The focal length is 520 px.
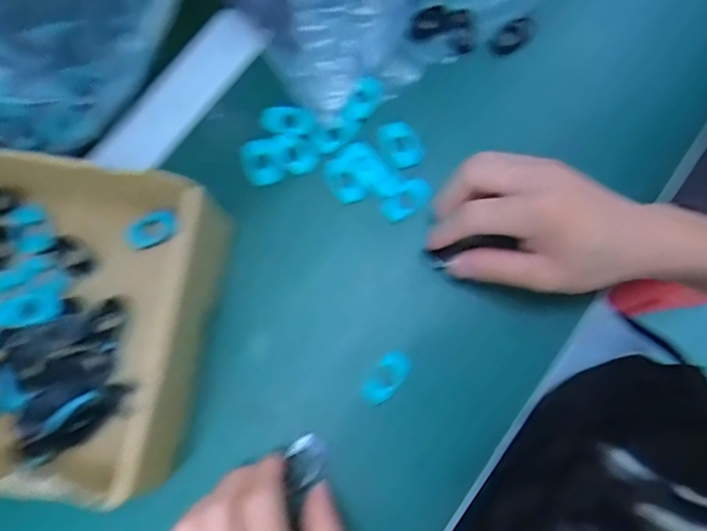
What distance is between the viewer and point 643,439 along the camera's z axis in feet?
1.145

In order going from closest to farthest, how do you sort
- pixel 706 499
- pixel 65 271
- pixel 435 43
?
pixel 706 499
pixel 65 271
pixel 435 43

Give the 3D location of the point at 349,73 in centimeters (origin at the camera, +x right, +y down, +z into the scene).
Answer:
(-0.2, -12.3, 33.0)

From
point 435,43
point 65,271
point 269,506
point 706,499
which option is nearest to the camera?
point 269,506

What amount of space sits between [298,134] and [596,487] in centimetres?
30.9

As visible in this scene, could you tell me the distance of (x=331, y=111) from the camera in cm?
35.3

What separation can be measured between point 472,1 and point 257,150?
190 millimetres

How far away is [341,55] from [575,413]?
0.315 meters

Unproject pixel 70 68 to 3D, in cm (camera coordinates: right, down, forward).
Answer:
(-18.7, -13.0, 34.1)

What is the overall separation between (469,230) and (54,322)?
26.2 cm

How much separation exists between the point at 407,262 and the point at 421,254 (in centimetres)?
1.1

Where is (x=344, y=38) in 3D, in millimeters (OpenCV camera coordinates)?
(-6, -145, 330)

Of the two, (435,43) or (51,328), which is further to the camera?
(435,43)

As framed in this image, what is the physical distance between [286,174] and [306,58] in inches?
3.03

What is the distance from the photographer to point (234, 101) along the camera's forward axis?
36.0 centimetres

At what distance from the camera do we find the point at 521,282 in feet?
1.021

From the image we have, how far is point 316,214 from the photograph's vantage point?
1.152 ft

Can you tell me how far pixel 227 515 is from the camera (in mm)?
260

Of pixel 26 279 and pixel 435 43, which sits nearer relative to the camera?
pixel 26 279

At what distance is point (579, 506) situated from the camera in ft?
1.092

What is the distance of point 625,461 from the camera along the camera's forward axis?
341 millimetres

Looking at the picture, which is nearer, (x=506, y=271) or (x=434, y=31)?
(x=506, y=271)

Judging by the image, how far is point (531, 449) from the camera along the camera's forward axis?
39.8cm
